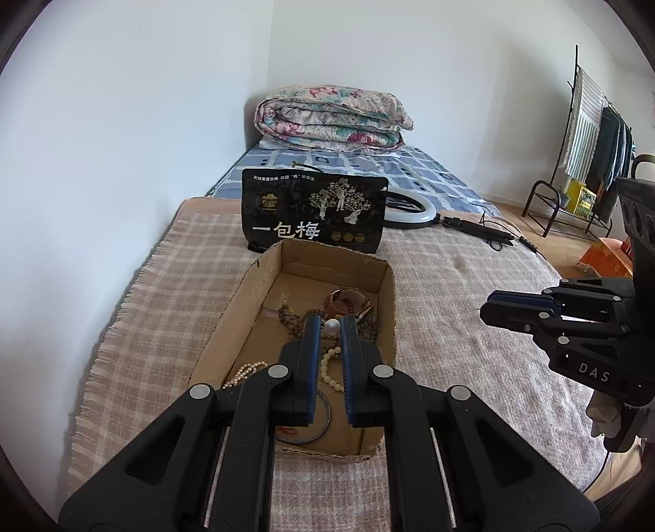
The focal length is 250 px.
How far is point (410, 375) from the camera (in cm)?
26.8
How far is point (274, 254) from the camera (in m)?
0.35
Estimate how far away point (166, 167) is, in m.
0.43
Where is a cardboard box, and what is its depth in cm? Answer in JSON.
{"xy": [297, 274], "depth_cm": 38.2}
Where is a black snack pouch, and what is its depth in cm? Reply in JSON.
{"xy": [339, 209], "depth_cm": 40.4}
